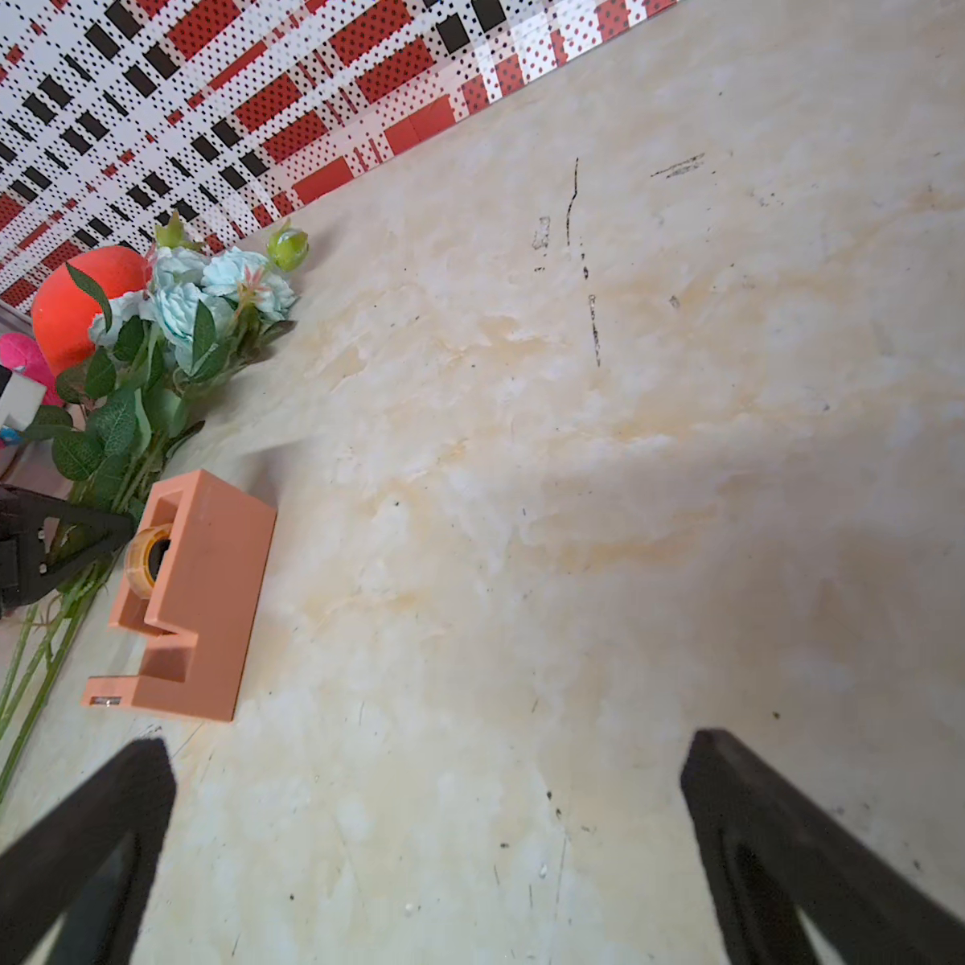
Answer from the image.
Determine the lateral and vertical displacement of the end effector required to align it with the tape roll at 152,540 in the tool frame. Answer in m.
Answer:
0.143 metres left and 0.066 metres down
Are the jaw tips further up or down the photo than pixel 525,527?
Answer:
down
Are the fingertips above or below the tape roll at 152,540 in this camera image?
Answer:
below
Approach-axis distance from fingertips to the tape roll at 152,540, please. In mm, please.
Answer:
173 millimetres
